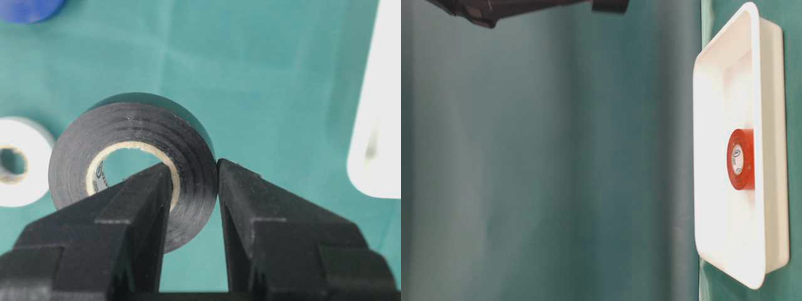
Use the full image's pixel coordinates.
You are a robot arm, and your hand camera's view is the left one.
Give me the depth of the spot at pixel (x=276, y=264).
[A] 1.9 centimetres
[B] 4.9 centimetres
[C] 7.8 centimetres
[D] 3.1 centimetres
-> C
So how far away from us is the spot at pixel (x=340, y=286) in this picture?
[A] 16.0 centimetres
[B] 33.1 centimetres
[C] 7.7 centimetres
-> C
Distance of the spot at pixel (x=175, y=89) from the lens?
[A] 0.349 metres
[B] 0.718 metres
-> A
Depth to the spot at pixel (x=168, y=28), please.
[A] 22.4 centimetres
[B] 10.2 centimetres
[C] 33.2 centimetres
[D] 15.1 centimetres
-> C
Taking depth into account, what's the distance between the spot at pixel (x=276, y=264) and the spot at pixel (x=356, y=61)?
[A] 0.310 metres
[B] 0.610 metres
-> A
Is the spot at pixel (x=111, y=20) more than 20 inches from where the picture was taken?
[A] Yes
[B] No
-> B
